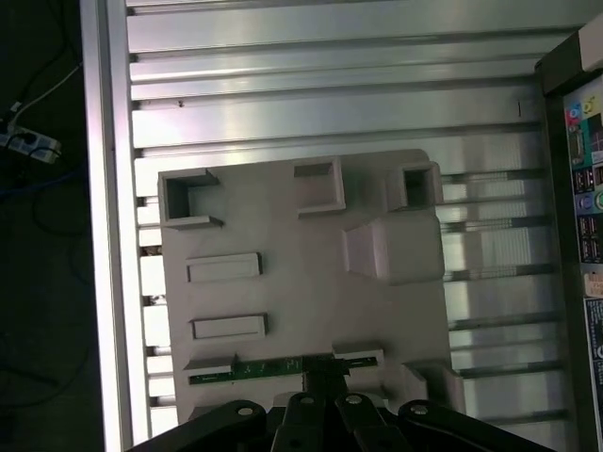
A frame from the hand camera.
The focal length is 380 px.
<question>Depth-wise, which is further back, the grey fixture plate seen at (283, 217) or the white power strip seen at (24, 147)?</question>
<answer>The white power strip.</answer>
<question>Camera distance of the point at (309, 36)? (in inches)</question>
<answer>~12 inches.</answer>
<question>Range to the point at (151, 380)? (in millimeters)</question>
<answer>~295 millimeters.</answer>
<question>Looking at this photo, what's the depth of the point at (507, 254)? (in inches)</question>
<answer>~12 inches.</answer>
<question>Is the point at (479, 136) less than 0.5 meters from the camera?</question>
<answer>Yes.</answer>
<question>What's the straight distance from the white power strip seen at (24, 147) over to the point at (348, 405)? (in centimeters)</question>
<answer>~133 centimeters.</answer>
